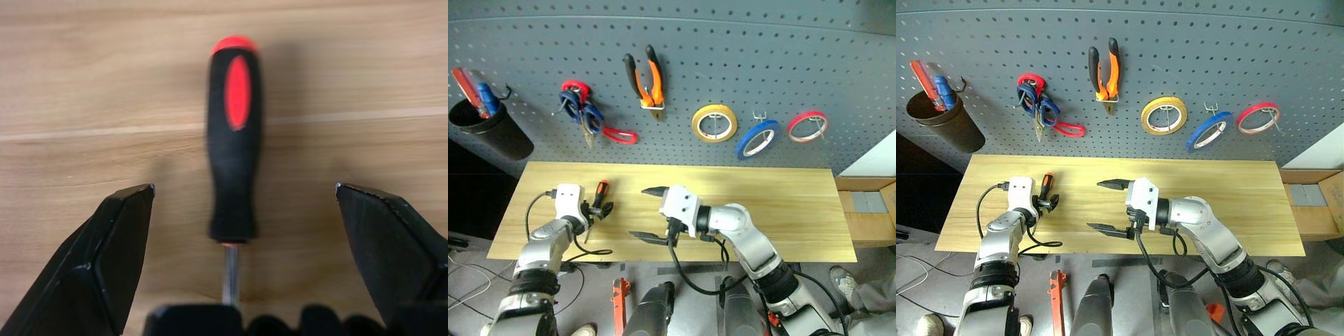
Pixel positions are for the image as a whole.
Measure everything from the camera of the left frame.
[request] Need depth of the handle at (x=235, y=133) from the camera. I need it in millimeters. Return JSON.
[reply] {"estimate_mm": 109}
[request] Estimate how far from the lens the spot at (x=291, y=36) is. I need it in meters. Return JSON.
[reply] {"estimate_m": 0.145}
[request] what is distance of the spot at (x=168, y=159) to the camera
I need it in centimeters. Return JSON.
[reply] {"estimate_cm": 12.9}
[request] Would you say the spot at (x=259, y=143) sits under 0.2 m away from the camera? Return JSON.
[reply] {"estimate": true}
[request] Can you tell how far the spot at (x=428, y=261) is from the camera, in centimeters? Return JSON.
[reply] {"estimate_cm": 6.1}
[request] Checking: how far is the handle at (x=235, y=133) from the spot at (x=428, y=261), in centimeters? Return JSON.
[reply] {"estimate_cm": 7.2}
